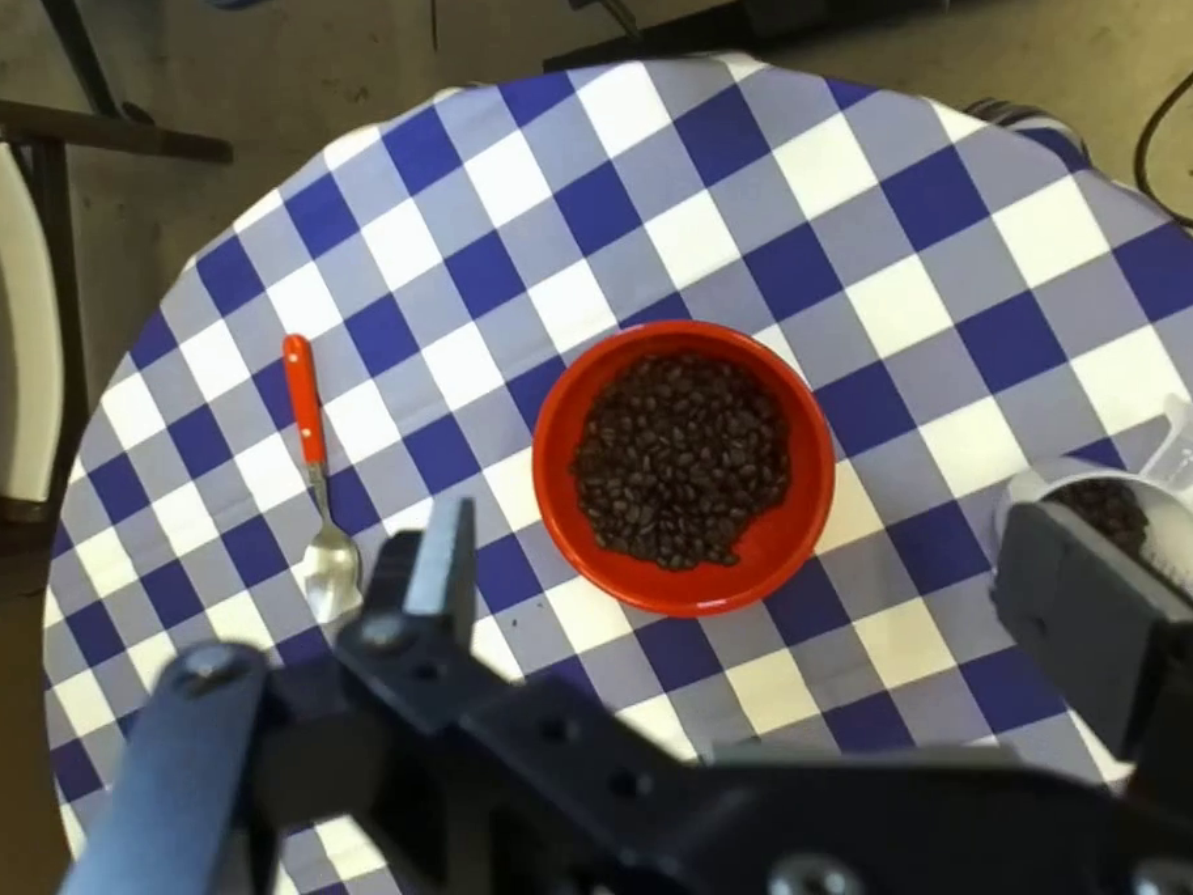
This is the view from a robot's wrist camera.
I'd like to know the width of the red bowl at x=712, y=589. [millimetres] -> Roughly 167 mm.
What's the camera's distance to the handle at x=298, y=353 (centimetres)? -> Roughly 64.9 cm.
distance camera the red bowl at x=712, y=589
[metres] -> Roughly 0.540 m.
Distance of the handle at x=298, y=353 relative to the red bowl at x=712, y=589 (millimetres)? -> Roughly 316 mm.
